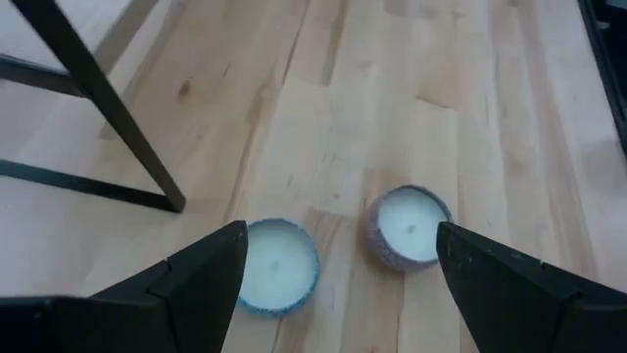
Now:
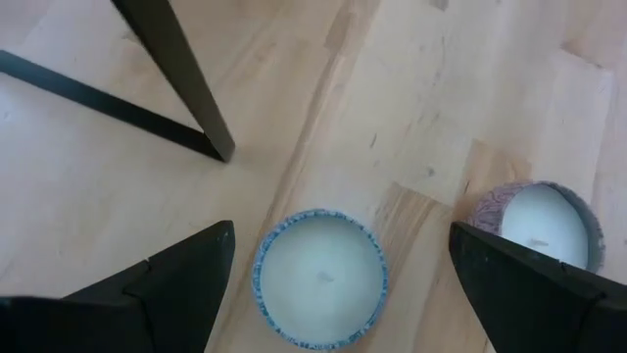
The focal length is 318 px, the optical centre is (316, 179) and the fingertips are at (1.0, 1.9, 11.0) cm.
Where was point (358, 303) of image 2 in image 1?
[301, 279]
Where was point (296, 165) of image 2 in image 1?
[233, 206]
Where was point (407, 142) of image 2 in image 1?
[315, 178]
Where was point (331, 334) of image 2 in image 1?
[284, 301]
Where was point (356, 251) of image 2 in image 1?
[296, 244]
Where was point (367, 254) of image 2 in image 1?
[304, 246]
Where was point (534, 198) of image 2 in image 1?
[400, 196]
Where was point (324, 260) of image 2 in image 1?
[274, 253]
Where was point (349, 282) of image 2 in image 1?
[294, 267]
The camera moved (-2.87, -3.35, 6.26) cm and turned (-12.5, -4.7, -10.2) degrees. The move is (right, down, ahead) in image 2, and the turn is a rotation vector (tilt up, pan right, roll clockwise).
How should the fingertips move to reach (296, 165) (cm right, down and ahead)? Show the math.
Match in image 1: (233, 206)
Lens distortion: small
Corrected for the turn = (233, 206) rotated by (12.5, 4.7, 10.2) degrees = (262, 124)
Shift in y = 124 − 165 = -41 px
Pixels from centre = 124 − 179 = -55 px
Depth = (focal length × move down − pixels from centre × move ahead) ÷ shift = (318 × (-3.35) − (-55) × 6.26) ÷ (-41) = (-1065.3 − (-344.3)) ÷ (-41) = -721 ÷ (-41) = 17.6 cm
Right of the camera = (x − centre x) × depth ÷ focal length = (296 − 316) × 17.6 ÷ 318 = -1.1 cm
Down from the camera = (y − centre y) × depth ÷ focal length = (165 − 179) × 17.6 ÷ 318 = -0.8 cm
Offset = (right, down, depth) − fingertips = (-1.1, -0.8, 17.6) − (1.0, 1.9, 11.0) = (-2.1, -2.7, 6.6) cm
If I closed now, would that point be between the fingertips? no
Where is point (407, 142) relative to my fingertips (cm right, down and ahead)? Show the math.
Match in image 1: (315, 178)
Lens distortion: small
Corrected for the turn = (315, 178) rotated by (12.5, 4.7, 10.2) degrees = (348, 110)
Shift in x = 348 − 407 = -59 px
Pixels from centre = 348 − 316 = 32 px
Depth = (focal length × move right − pixels from centre × move ahead) ÷ shift = (318 × (-2.87) − 32 × 6.26) ÷ (-59) = (-912.66 − 200.32) ÷ (-59) = -1112.98 ÷ (-59) = 18.9 cm
Right of the camera = (x − centre x) × depth ÷ focal length = (407 − 316) × 18.9 ÷ 318 = 5.4 cm
Down from the camera = (y − centre y) × depth ÷ focal length = (142 − 179) × 18.9 ÷ 318 = -2.2 cm
Offset = (right, down, depth) − fingertips = (5.4, -2.2, 18.9) − (1.0, 1.9, 11.0) = (4.4, -4.1, 7.9) cm
If I closed now, would that point be between the fingertips? no
